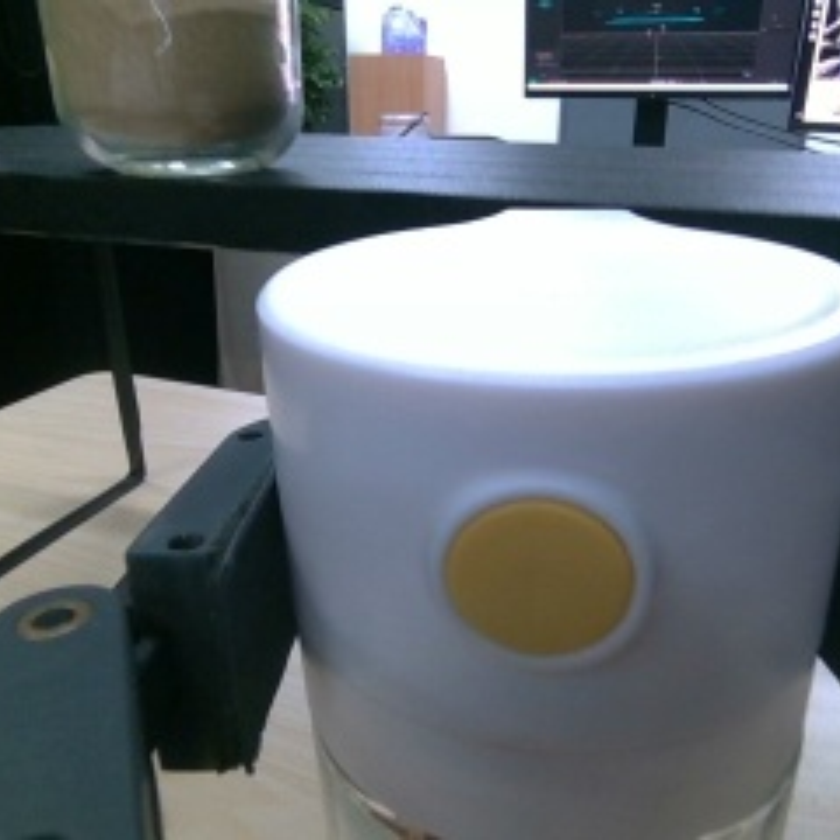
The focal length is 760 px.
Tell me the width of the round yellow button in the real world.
15 mm.
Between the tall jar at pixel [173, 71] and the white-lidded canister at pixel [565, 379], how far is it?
157 mm.
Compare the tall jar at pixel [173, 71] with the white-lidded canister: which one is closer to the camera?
The white-lidded canister.
